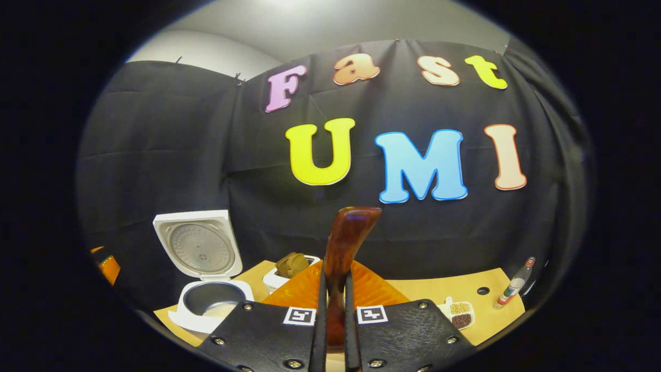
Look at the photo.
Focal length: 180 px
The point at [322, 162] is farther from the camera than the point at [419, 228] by 18.6cm.
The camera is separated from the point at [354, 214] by 8.5cm.
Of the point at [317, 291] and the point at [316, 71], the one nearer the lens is the point at [317, 291].
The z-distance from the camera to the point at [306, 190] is 84.3cm.
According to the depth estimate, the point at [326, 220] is 80.4cm from the camera.
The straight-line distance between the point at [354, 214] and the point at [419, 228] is 67.9cm.
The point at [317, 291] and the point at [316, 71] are 114.7cm apart.
